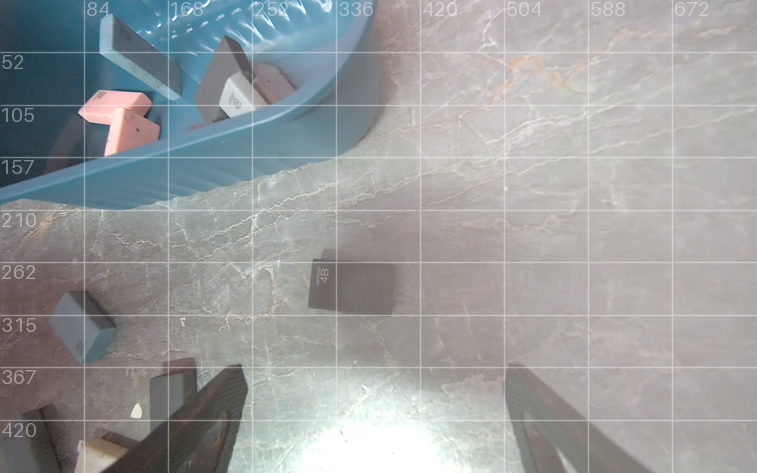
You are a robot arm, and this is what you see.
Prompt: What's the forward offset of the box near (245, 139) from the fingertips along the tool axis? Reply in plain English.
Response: 5.1 cm or so.

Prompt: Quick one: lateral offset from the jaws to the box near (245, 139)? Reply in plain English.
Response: 5.4 cm left or so.

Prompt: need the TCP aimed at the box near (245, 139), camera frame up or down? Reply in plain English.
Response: Looks like up.

